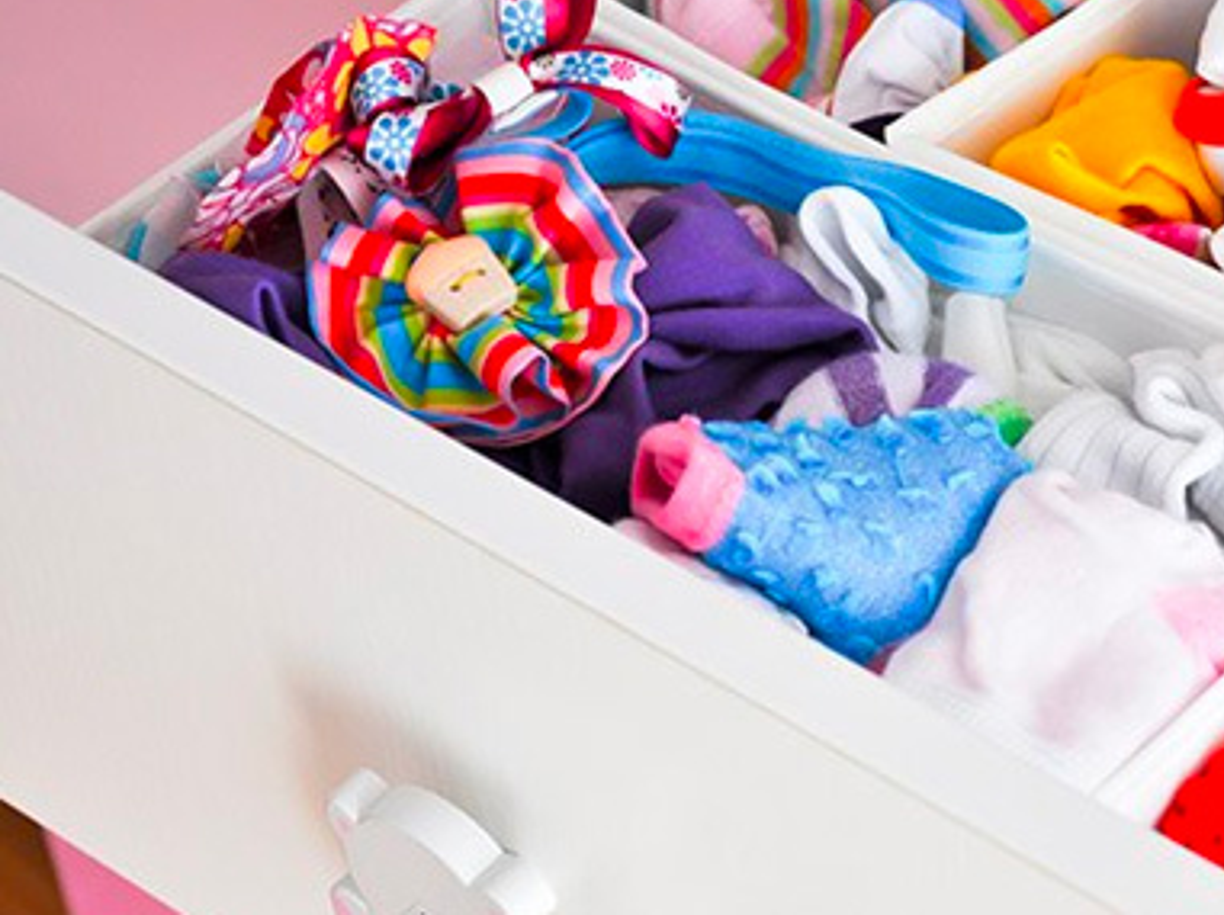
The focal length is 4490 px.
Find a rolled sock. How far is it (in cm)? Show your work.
Pixel: (830, 512)
Opposite edges: (631, 496), (981, 524)
Size in the image = √((981 - 631)² + (524 - 496)²) = 351 px
True size ≈ 8.4 cm
Distance = focal length · true size / size in the image = 4490 · 8.4 / 351 = 107.5 cm
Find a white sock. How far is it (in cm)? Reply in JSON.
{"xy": [1077, 627], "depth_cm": 104.9}
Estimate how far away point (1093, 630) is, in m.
1.049
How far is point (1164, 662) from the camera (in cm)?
103.4
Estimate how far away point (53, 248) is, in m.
1.055
